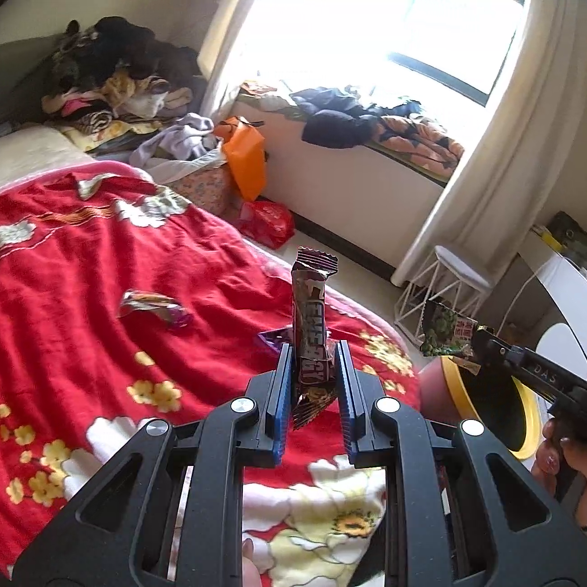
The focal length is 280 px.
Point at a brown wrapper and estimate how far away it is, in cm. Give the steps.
Position in the image: (311, 267)
Endpoints: (314, 250), (314, 416)
Size in pixels = 416 - 250 = 166 px
Real size ~ 7.3 cm
Depth = focal length * real size / size in pixels = 280 * 7.3 / 166 = 12.3 cm
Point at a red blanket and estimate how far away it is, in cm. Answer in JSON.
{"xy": [156, 243], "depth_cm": 34.6}
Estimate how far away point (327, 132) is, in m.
1.324
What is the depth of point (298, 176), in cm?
156.1
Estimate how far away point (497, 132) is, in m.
0.885
